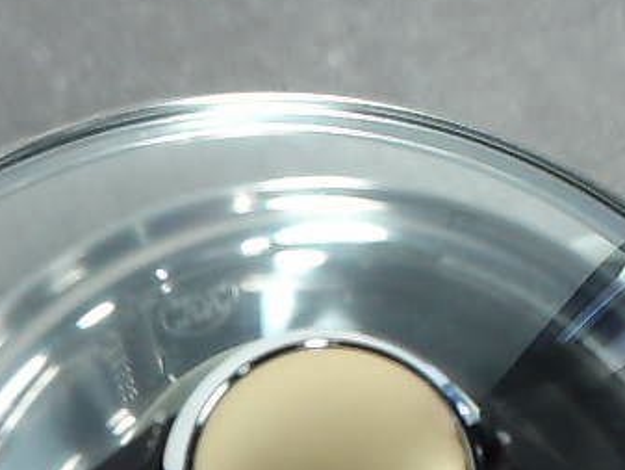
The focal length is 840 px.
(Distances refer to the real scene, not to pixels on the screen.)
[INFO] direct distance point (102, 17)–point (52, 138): 34.3 cm
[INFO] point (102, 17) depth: 51.0 cm
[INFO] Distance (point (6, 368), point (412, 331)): 8.7 cm
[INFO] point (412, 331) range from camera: 18.7 cm
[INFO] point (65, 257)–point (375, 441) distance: 10.5 cm
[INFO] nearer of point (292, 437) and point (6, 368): point (292, 437)
